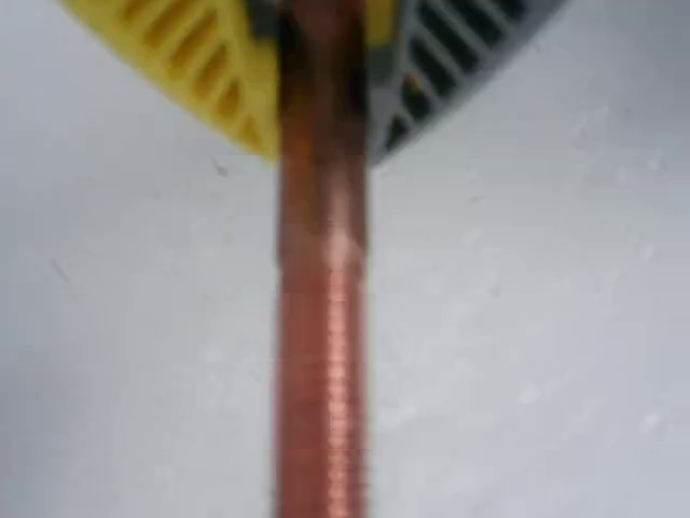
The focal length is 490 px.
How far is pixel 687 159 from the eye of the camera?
0.594 ft

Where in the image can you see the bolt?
(322, 324)

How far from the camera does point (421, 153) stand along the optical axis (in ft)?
0.601

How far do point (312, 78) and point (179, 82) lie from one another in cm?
2.2

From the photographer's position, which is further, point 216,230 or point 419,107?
point 216,230

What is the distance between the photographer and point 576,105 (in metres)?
0.175

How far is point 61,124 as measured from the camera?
18.1cm

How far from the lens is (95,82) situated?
0.571 ft

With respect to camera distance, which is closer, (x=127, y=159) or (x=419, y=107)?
(x=419, y=107)

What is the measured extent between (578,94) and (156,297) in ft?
0.604

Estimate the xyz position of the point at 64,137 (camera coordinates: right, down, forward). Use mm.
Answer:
(-100, -43, 183)

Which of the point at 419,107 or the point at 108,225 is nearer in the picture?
the point at 419,107

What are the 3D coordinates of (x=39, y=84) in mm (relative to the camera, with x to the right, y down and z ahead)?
(-105, -60, 175)

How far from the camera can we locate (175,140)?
0.183 metres

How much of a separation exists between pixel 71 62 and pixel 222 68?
123 millimetres

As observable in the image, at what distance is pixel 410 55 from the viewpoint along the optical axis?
75 mm

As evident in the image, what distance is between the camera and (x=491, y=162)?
0.185 metres
